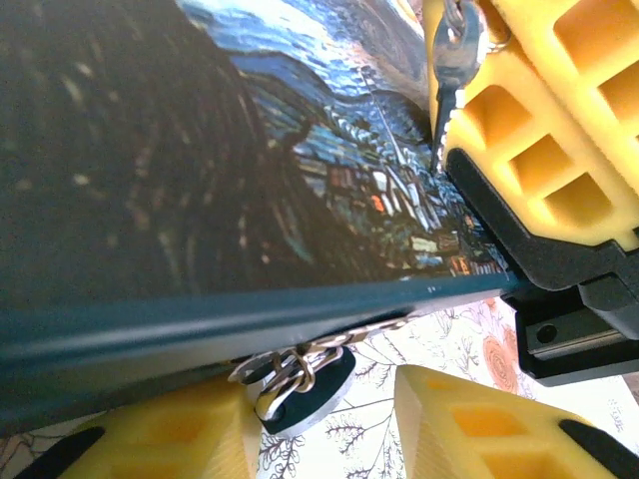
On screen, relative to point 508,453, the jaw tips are higher.
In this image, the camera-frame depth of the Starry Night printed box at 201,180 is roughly 4 centimeters.
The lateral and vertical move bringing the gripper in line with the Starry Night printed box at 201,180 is 1 centimeter to the left and 6 centimeters up.
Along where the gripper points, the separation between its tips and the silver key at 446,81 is 1 centimeter.
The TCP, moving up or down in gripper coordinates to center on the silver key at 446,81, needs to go 7 centimeters up.
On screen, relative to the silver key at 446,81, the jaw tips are lower.
